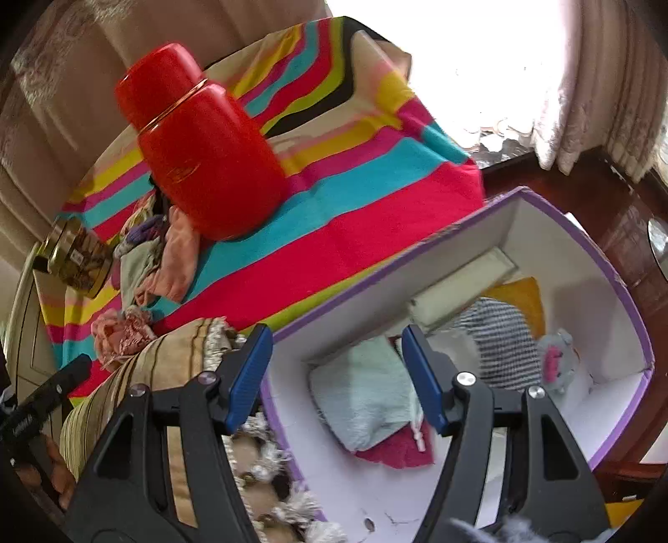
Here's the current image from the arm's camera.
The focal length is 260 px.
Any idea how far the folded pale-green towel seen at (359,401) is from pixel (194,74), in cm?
34.3 centimeters
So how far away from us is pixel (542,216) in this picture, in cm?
19.4 centimeters
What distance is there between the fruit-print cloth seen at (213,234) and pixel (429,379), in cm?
I can't see the fruit-print cloth here.
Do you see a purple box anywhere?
yep
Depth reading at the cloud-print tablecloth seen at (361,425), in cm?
I don't see a cloud-print tablecloth.
